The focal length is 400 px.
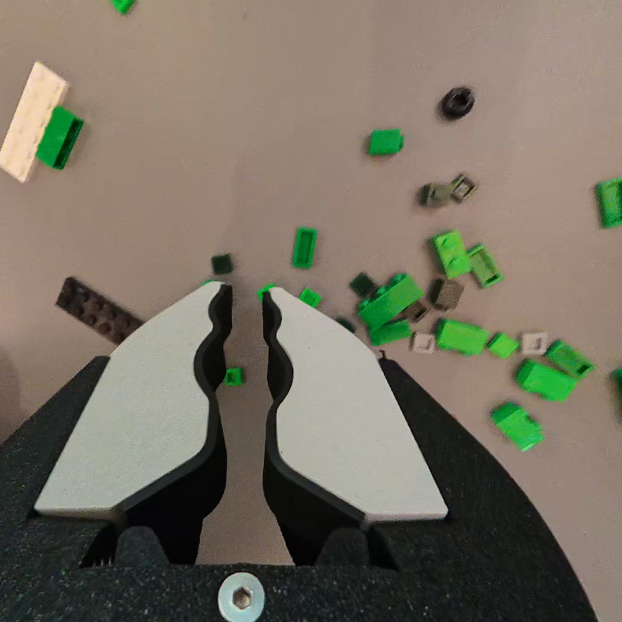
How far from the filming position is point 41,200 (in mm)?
173

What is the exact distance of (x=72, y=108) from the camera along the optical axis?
0.163 m

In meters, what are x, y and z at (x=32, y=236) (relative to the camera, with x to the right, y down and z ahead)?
(-0.137, -0.036, 0.176)

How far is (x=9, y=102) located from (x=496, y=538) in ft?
0.757

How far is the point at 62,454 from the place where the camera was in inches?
2.51

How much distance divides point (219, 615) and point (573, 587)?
0.048m

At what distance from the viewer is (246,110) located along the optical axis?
0.161 m

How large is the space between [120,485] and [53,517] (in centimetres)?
1.0

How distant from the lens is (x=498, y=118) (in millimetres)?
159

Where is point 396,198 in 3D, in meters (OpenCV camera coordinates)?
(0.030, -0.043, 0.167)

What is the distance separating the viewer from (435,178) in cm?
16.4

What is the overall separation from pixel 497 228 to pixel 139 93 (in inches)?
6.05

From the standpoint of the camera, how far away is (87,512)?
0.056 m

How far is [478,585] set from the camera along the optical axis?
2.29 inches

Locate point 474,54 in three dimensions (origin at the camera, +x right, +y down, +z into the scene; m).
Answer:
(0.054, -0.089, 0.155)

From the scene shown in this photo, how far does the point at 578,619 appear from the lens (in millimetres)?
57

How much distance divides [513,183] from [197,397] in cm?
14.2

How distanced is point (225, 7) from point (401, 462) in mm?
171
